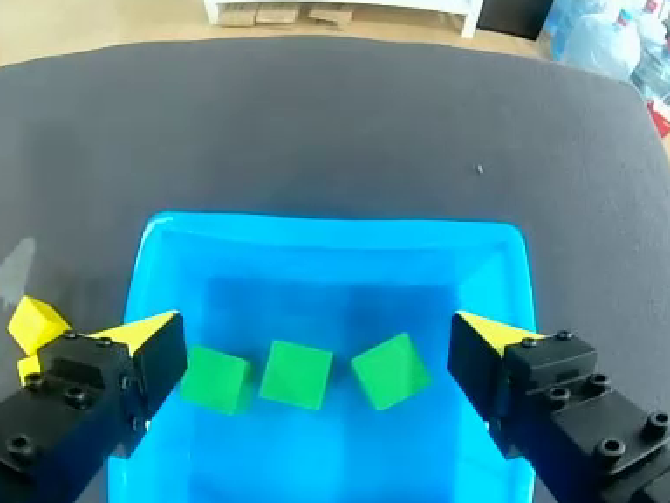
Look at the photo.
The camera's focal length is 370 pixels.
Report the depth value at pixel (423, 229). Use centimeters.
14.8
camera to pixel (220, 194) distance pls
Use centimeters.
23.8
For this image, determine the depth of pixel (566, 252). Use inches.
8.6
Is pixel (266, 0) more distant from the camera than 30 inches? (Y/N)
Y
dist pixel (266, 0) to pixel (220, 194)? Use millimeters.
1437
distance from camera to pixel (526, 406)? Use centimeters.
7.6
